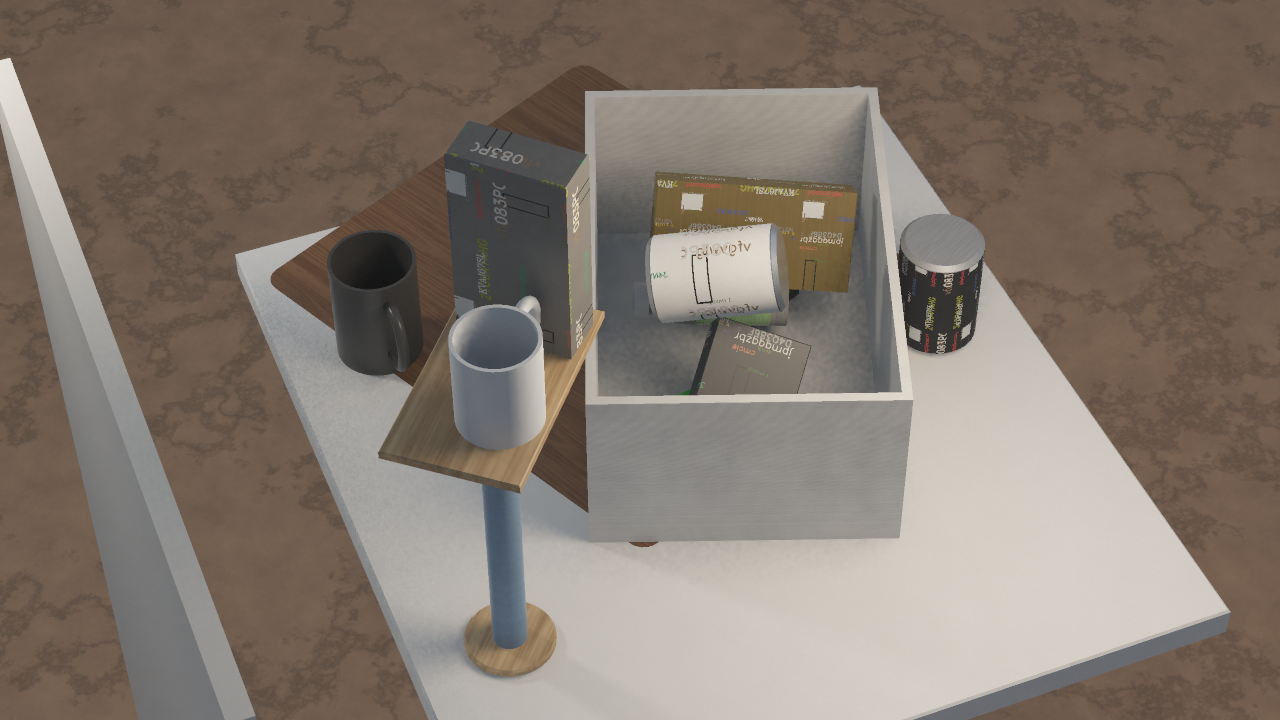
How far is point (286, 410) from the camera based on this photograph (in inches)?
140.40

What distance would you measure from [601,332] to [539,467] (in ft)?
0.549

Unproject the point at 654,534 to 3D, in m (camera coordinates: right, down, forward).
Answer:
(0.012, 0.146, 2.266)

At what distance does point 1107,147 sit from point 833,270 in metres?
1.659

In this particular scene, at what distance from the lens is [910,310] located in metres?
2.391

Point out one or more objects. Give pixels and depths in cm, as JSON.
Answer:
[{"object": "mug", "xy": [375, 302], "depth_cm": 234.1}]

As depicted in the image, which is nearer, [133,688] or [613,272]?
[613,272]

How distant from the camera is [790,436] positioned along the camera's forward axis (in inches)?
85.85

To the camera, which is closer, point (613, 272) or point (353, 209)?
point (613, 272)

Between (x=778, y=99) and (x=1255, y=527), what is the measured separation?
4.197 feet

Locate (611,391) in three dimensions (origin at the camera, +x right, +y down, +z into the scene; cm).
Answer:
(-2.5, 2.8, 238.8)

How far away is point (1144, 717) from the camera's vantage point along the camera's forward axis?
126.65 inches

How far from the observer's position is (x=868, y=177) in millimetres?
2420

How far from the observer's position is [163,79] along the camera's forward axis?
4.030 metres

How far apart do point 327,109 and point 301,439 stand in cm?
65.3

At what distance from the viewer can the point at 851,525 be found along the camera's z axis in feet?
7.420

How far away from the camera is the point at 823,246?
2348 millimetres

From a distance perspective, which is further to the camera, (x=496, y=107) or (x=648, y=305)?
(x=496, y=107)
